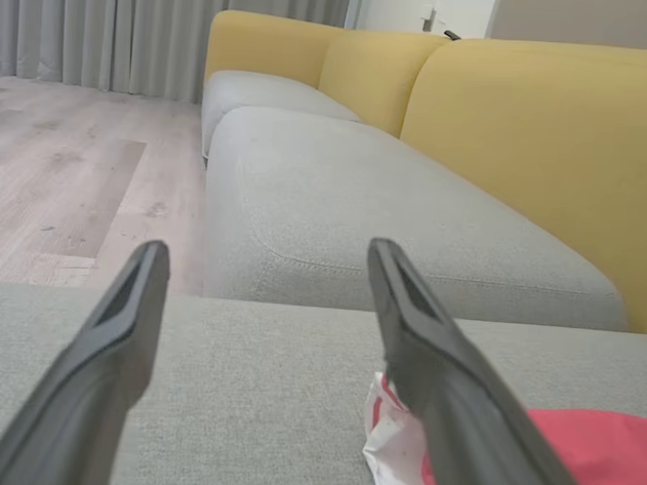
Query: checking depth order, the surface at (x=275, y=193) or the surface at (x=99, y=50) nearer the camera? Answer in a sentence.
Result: The nearer one is the surface at (x=275, y=193).
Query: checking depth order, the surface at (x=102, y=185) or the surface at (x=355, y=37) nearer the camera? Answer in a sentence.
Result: The nearer one is the surface at (x=102, y=185).
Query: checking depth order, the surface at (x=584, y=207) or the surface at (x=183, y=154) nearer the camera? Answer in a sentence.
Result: The nearer one is the surface at (x=584, y=207).
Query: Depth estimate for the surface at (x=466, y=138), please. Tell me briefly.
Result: Roughly 1.30 meters.
